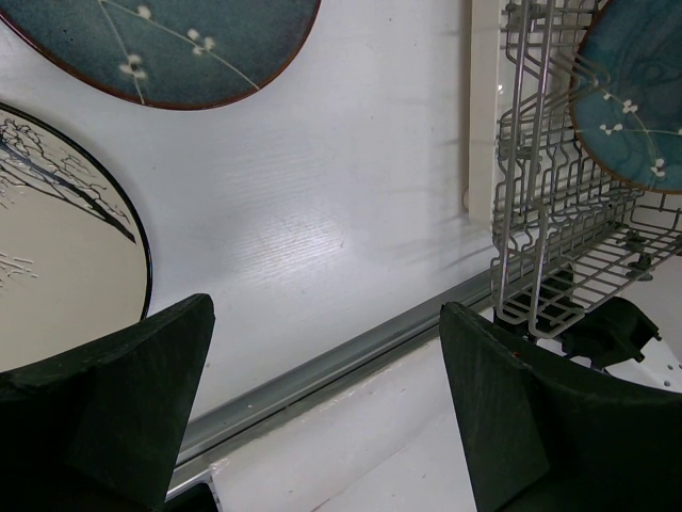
distance, fingertips to the blue plate @ (x=164, y=53):
0.21m
